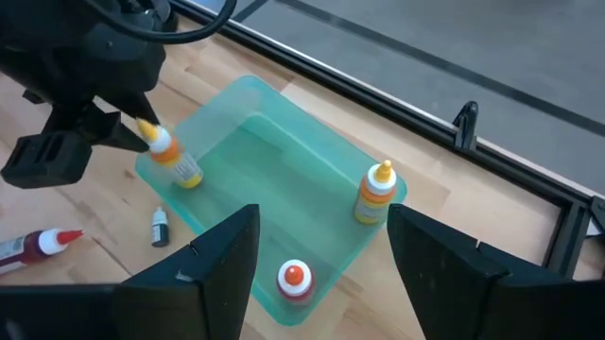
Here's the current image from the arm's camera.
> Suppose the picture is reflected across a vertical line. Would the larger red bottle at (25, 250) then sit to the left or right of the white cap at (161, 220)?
Right
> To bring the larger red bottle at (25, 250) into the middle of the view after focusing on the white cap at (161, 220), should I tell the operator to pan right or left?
Left
